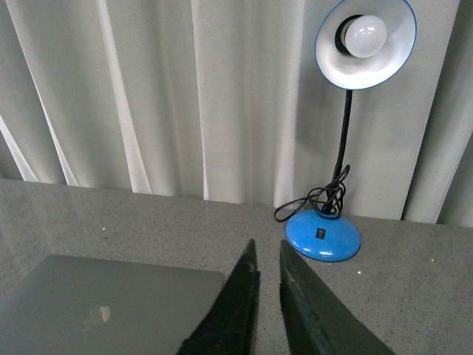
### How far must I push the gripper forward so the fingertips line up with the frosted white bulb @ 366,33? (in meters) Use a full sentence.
For the fingertips to be even with the frosted white bulb @ 366,33, the arm must advance 0.321 m.

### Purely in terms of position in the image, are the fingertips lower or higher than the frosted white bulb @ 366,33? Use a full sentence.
The fingertips are lower in the image.

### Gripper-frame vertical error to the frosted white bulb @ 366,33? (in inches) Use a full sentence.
The up/down move of the end effector in its own frame that lines it up with the frosted white bulb @ 366,33 is 1.9 in up.

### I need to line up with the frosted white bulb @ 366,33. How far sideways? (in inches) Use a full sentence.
To be in line with the frosted white bulb @ 366,33, the fingertips should slide 5.9 in to the right.

